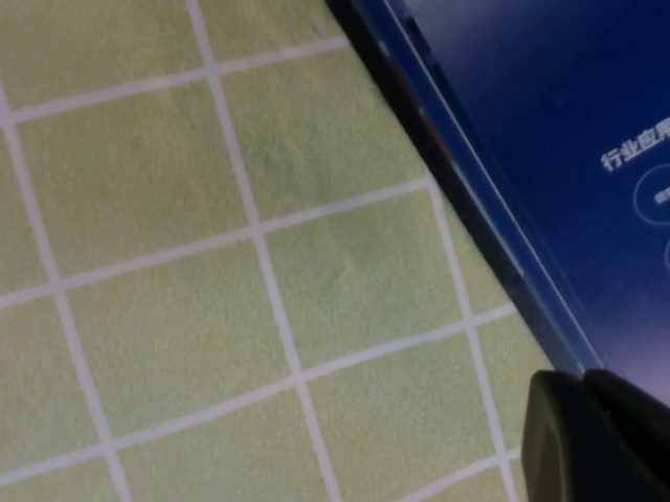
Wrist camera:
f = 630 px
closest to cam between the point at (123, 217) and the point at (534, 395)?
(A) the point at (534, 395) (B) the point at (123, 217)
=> (A)
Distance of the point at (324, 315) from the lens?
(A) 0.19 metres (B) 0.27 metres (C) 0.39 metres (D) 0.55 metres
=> (A)
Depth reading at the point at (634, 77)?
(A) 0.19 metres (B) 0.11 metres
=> (A)
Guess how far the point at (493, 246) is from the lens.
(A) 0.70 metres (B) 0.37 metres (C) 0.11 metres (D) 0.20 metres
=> (D)
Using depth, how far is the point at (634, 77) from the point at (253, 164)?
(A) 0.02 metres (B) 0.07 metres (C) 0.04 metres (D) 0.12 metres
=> (D)
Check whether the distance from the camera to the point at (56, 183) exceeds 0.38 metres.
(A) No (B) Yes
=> (A)
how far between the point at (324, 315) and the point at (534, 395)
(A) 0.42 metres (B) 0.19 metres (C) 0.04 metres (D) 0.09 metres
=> (D)
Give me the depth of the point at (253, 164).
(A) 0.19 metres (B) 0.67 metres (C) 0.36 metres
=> (A)
